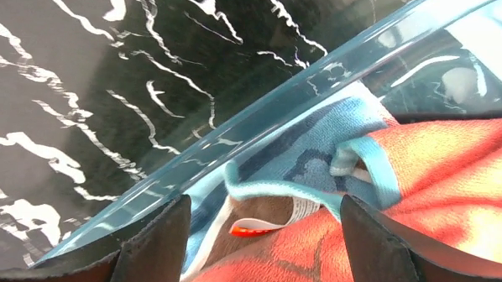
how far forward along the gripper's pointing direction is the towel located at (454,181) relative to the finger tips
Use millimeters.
17mm

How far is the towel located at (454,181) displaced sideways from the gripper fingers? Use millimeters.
right by 97mm

